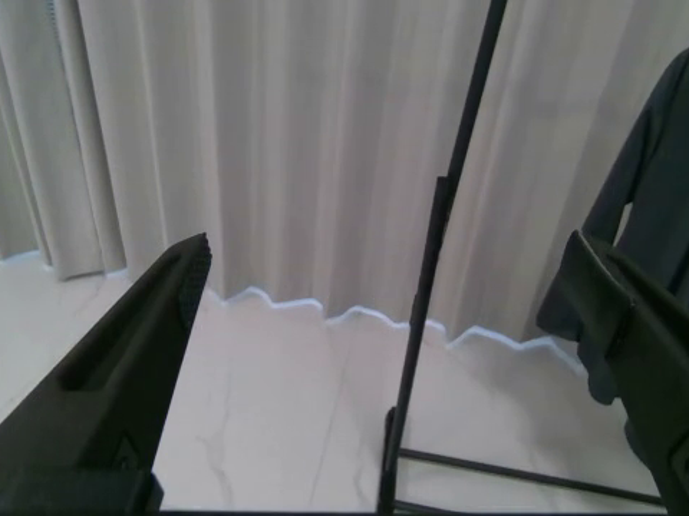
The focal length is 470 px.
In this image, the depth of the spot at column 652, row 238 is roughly 0.747 m.
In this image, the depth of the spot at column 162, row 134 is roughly 1.344 m.
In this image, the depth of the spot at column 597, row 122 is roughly 1.159 m.
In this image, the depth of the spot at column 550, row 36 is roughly 1.100 m.
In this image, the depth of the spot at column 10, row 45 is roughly 1.268 m.
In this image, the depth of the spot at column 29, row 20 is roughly 1.260 m.
